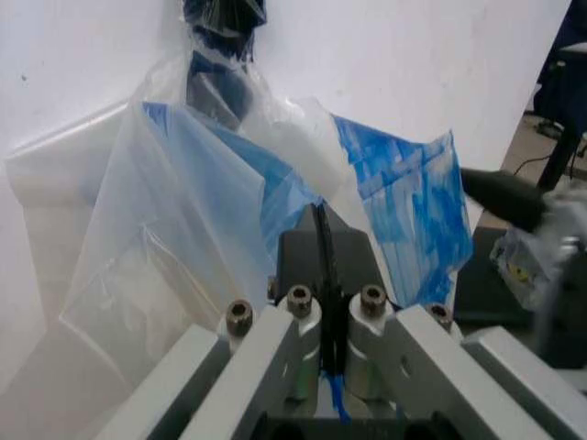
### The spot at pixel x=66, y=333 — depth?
24.0 cm

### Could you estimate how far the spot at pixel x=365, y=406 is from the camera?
9.7 cm

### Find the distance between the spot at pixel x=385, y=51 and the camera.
30.6 cm

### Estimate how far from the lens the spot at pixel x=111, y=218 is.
22.6 cm

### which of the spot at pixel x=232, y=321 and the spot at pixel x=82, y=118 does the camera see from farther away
the spot at pixel x=82, y=118

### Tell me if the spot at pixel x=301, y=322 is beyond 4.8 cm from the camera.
yes

